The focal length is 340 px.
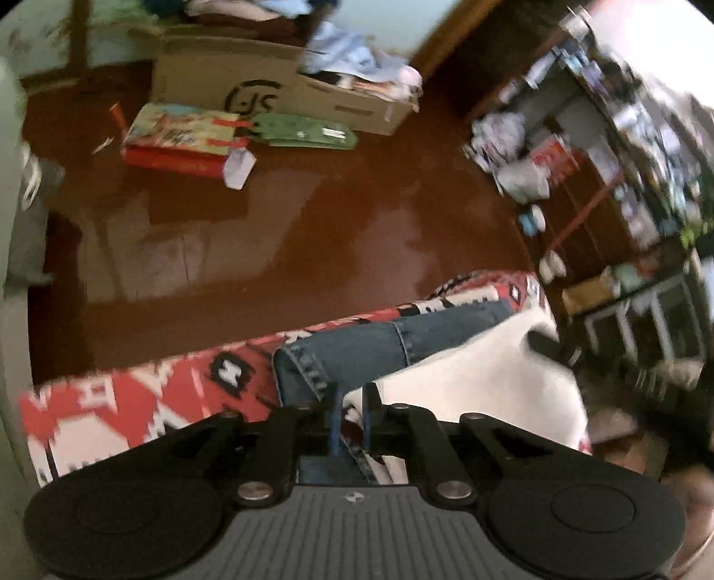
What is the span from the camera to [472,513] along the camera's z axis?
0.164 feet

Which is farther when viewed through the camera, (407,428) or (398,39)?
(398,39)

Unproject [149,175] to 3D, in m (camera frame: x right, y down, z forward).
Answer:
(-0.533, -0.307, 0.721)

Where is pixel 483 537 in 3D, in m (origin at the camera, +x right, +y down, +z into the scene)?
(0.021, 0.040, 0.042)

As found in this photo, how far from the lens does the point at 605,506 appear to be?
40mm

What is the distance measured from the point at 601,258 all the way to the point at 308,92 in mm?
1407

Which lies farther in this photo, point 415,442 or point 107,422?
point 107,422

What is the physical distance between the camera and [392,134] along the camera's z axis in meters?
1.277

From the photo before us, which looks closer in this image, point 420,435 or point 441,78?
point 420,435

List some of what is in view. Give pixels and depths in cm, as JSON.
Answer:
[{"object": "patterned red cover", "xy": [128, 405], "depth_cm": 15.4}, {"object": "brown cardboard box", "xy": [229, 82], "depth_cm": 73.3}]

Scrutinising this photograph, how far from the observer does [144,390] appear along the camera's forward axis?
161mm

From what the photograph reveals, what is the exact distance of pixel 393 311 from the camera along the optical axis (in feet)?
0.889

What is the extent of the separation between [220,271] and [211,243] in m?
0.077

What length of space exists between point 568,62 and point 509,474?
2000mm

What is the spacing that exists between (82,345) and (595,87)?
2.289 m

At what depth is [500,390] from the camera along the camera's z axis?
216 mm

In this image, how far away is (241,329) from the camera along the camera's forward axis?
0.710 meters

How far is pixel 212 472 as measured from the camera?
0.062m
